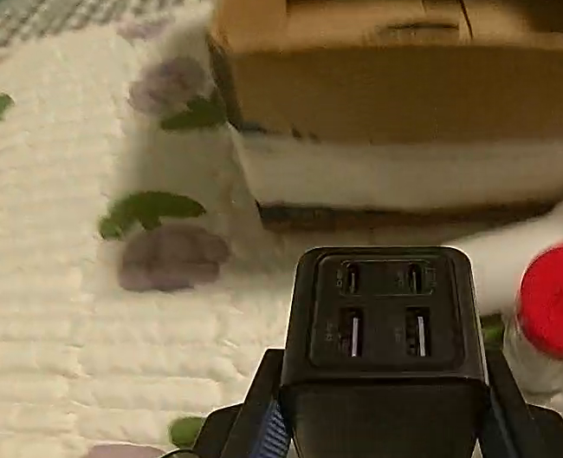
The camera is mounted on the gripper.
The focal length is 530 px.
Operator: Estimate the real-world distance between point (x=116, y=343) and point (x=436, y=160). Use millimeters. Reply in plain English.
Robot: They're about 150 mm apart.
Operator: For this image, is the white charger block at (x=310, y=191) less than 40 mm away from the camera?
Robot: I can't answer that: there isn't a white charger block in the photo.
Operator: Next, the distance between point (x=191, y=344) and the black charger at (x=383, y=373). Use millimeters. Reply in plain English.
Robot: My estimate is 134 mm.
